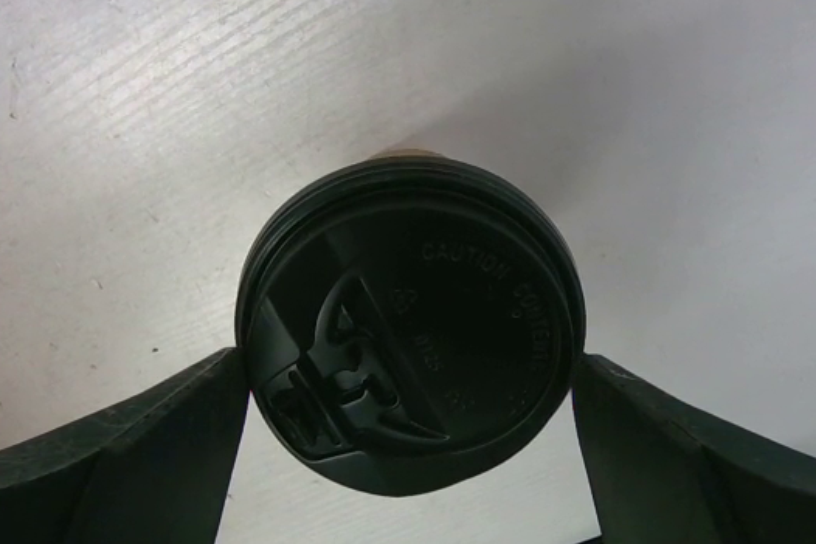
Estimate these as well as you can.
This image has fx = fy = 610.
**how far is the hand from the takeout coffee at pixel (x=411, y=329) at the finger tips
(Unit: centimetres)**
Approximately 1.2 cm.

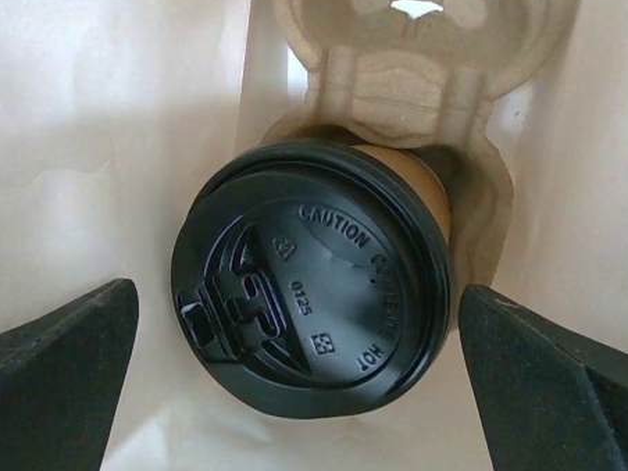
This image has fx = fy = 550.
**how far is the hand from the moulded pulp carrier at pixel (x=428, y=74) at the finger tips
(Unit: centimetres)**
Approximately 7.4 cm.

